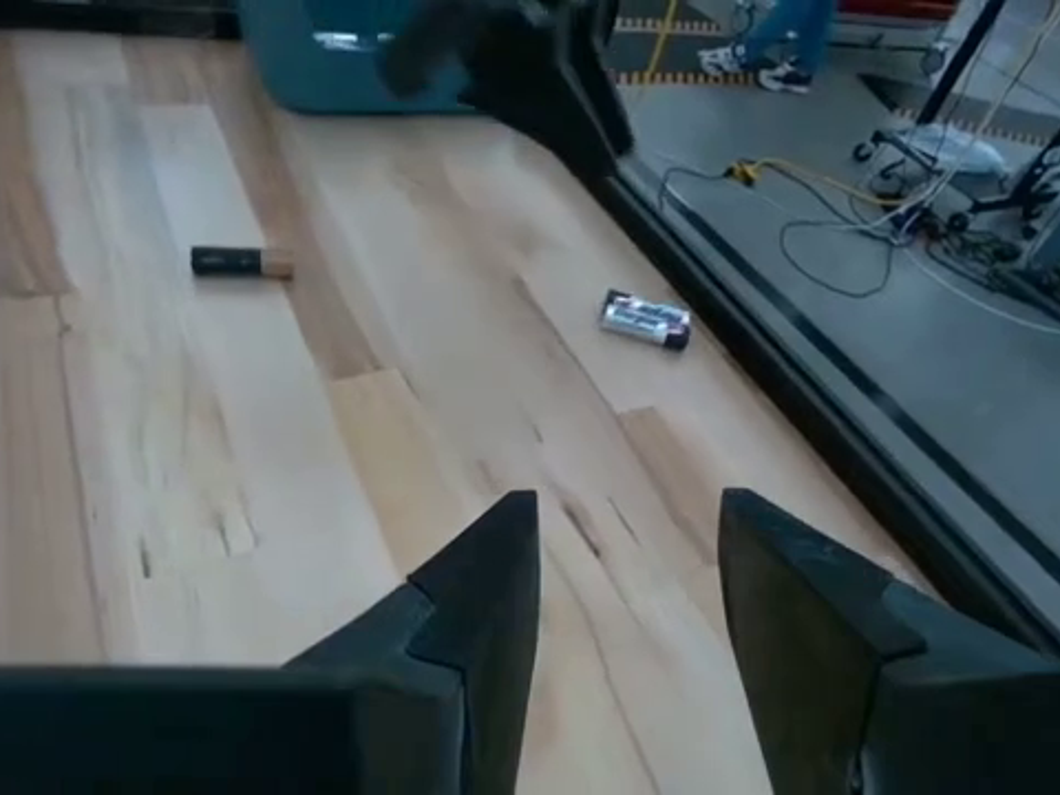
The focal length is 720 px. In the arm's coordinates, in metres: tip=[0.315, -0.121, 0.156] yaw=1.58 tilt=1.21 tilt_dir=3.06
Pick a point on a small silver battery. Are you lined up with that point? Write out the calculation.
Small silver battery: at (637, 319)
Where the gripper would land if it went straight down: below the image
Offset right in the image ≈ 0.067 m
Offset up in the image ≈ 0.260 m
Image right, in the arm's axes = (cos(yaw), sin(yaw)) = (cos(1.58), sin(1.58)) = (-0.009, 1.000)
Image up, in the arm's axes = (-sin(yaw), cos(yaw)) = (-1.000, -0.009)
Move = offset right × image right + offset up × image up = 0.067 × (-0.009, 1.000) + 0.260 × (-1.000, -0.009) = (-0.261, 0.065) m
Target = tip + move = (0.315, -0.121) + (-0.261, 0.065) = (0.054, -0.056) m
Distance to move = √((-0.261)² + 0.065²) = 0.269 m
Lined up (within 0.02 m)? 0.269 ≥ 0.02, so no
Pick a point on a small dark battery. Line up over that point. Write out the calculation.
Small dark battery: at (263, 263)
Where the gripper would land if it went straight down: below the image
Offset right in the image ≈ -0.133 m
Offset up in the image ≈ 0.249 m
Image right, in the arm's axes = (cos(yaw), sin(yaw)) = (cos(1.58), sin(1.58)) = (-0.009, 1.000)
Image up, in the arm's axes = (-sin(yaw), cos(yaw)) = (-1.000, -0.009)
Move = offset right × image right + offset up × image up = -0.133 × (-0.009, 1.000) + 0.249 × (-1.000, -0.009) = (-0.248, -0.135) m
Target = tip + move = (0.315, -0.121) + (-0.248, -0.135) = (0.067, -0.256) m
Distance to move = √((-0.248)² + (-0.135)²) = 0.282 m
Lined up already (within 0.02 m)? 0.282 ≥ 0.02, so no
